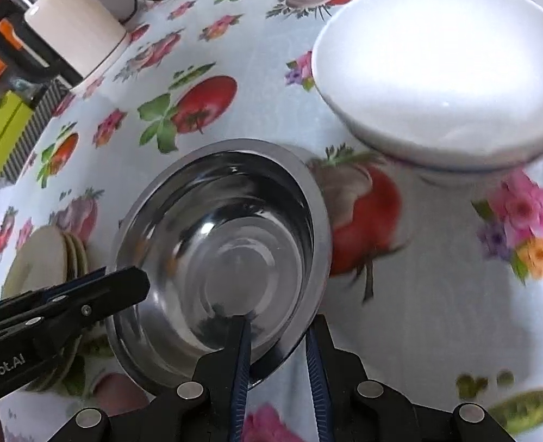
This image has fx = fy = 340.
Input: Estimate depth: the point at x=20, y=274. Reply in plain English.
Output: It's about 25.6 cm away.
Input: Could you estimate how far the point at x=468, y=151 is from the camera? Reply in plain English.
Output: Estimated at 8.2 cm.
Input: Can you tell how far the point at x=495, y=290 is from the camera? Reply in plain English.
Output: That's 11.9 cm.
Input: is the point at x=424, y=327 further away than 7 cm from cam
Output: yes
